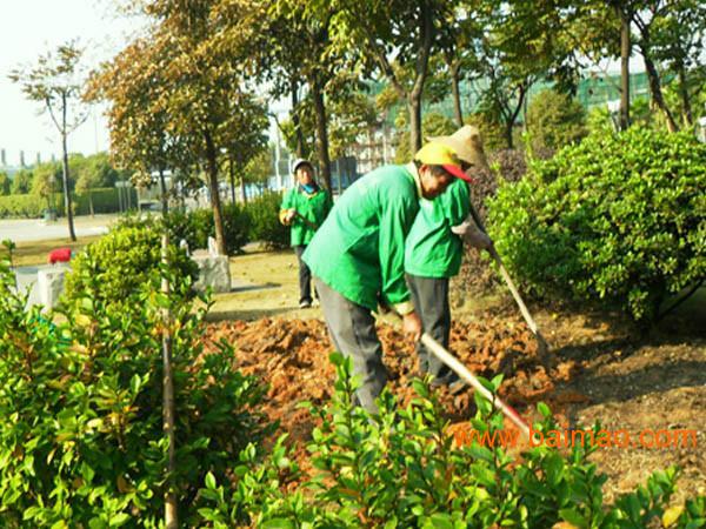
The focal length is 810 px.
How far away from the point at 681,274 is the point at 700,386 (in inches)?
46.7

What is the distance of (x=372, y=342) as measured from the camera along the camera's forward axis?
14.8 ft

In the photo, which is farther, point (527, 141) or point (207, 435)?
point (527, 141)

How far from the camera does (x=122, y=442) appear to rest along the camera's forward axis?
2.70 meters

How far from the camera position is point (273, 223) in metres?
21.6

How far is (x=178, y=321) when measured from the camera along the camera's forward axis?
10.5 ft

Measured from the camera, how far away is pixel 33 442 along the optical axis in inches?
102

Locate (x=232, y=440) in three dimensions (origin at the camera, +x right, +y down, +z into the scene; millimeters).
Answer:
(-457, 666, 3082)

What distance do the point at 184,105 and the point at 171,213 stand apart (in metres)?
5.64

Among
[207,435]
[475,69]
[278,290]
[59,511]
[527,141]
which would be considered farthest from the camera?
[475,69]

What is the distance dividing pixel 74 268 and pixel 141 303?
5535 mm

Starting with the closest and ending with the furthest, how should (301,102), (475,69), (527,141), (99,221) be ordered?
(527,141) → (301,102) → (475,69) → (99,221)

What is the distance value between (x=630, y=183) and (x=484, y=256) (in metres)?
1.62

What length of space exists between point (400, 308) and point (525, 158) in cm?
558

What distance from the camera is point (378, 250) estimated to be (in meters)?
4.45

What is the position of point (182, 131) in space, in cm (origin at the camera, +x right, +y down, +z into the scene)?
(-393, -309, 1883)

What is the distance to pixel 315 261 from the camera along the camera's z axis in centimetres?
454

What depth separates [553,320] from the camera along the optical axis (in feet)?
25.4

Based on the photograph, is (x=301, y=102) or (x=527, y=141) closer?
(x=527, y=141)

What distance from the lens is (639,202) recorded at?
621cm

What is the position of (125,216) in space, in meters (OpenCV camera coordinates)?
(-4.59, -0.96, 16.41)

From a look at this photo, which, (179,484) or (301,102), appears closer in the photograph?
(179,484)

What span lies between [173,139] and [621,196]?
18.2 metres
